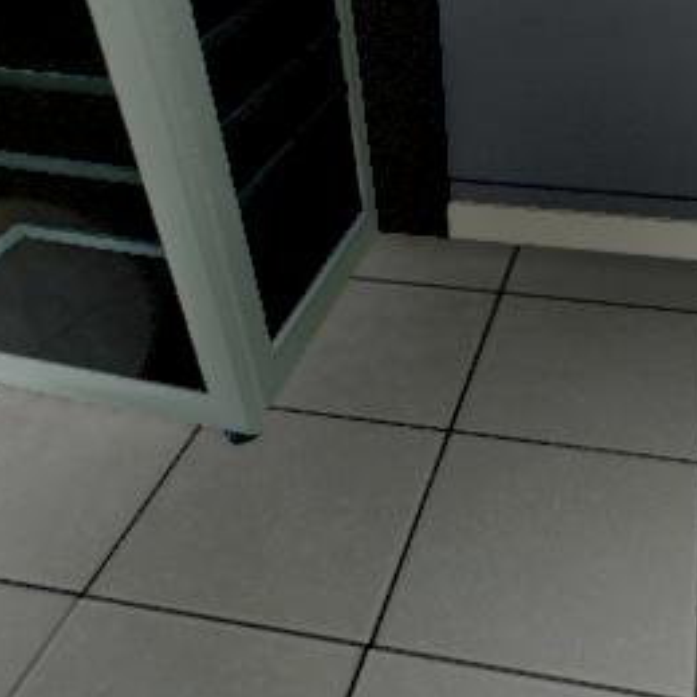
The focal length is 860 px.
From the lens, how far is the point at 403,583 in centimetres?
142

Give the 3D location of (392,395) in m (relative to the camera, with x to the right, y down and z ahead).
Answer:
(0.11, 0.10, 1.81)

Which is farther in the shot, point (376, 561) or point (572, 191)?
point (572, 191)

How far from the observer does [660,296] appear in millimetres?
1963

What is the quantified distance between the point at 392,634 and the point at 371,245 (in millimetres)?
1205

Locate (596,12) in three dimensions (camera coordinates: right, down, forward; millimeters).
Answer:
(552, -733, 1836)

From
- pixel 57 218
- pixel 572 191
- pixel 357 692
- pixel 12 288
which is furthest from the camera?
pixel 572 191

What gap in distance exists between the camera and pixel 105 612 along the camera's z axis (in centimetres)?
147

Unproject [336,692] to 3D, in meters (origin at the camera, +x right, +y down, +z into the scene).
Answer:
(-0.01, 0.51, 1.28)

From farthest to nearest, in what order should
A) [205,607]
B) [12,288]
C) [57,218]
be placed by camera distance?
[12,288] → [57,218] → [205,607]

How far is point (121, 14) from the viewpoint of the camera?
4.22 feet

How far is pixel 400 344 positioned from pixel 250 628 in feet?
2.50

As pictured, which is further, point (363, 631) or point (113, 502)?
point (113, 502)

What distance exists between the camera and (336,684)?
1.29 metres

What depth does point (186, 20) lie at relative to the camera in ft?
4.61

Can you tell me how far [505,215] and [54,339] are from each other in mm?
1091

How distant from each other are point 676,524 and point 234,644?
76 cm

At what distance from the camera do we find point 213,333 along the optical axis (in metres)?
1.61

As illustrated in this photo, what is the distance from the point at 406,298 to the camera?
6.85 feet

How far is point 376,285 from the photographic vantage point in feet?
7.05

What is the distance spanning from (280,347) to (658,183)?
0.99m

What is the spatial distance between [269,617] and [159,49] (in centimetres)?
88

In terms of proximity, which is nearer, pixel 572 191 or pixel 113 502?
pixel 113 502
